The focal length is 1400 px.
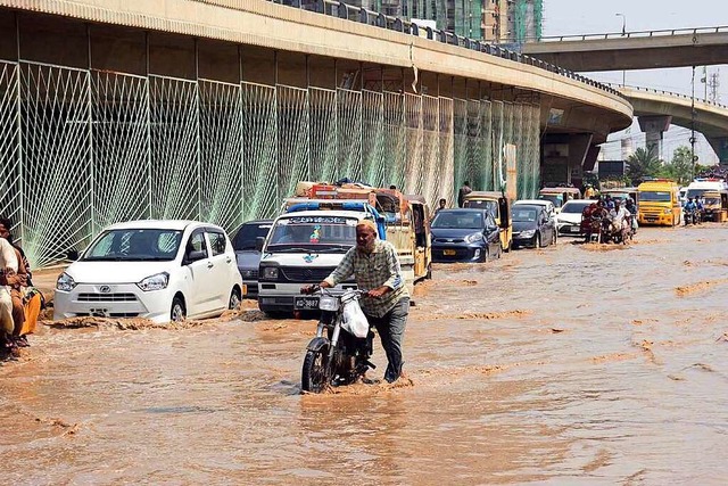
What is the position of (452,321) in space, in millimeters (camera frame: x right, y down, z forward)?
(1273, 1134, 20156)

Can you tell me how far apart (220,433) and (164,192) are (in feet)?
64.7

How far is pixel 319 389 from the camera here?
39.8ft

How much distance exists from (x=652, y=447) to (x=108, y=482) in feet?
12.5

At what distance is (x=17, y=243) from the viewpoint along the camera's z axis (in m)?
23.8

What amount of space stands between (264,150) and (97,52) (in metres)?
7.08

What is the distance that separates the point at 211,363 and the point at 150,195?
1446cm

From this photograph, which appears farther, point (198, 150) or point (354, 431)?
point (198, 150)

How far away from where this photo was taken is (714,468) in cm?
913

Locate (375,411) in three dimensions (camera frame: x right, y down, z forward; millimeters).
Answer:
(100, 1417, 11742)

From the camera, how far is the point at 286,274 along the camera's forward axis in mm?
19156

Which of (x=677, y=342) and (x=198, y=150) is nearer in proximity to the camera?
(x=677, y=342)

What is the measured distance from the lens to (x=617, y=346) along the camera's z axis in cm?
1681

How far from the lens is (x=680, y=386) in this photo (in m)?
13.3

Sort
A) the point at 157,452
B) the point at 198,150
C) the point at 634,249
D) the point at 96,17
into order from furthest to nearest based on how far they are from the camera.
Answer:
the point at 634,249, the point at 198,150, the point at 96,17, the point at 157,452

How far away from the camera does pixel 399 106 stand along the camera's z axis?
4412cm

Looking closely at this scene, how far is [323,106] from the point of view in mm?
38781

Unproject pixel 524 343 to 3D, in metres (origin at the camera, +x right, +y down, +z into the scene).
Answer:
(2.01, 1.25, 17.42)

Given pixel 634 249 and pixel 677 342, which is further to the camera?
pixel 634 249

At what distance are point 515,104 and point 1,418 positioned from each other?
50.1 metres

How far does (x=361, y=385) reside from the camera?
12594 mm

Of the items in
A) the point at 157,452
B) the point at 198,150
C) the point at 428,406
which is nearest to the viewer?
the point at 157,452

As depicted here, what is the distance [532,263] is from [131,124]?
10970 mm
